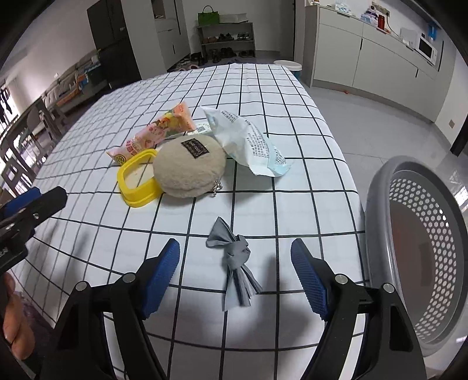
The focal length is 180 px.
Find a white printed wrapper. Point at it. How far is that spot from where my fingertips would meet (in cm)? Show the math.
Where the fingertips would meet: at (236, 249), depth ≈ 12.9 cm
White printed wrapper: at (249, 142), depth ≈ 14.5 cm
Ahead = object depth − fingertip depth = 14.5 − 12.9 = 1.6 cm
Right of the fingertips ≈ 1.1 cm
Down from the fingertips ≈ -8.5 cm
Distance = √(ahead² + right² + down²) = √(1.6² + 1.1² + (-8.5)²) = 8.7 cm
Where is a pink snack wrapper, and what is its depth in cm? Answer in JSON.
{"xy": [152, 136], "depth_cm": 20.6}
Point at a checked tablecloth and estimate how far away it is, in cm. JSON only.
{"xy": [263, 88], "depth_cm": 31.5}
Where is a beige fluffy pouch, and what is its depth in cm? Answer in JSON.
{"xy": [189, 168], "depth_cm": 14.5}
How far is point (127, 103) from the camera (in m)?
0.358
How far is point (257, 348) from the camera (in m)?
0.097
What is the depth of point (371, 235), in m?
0.122
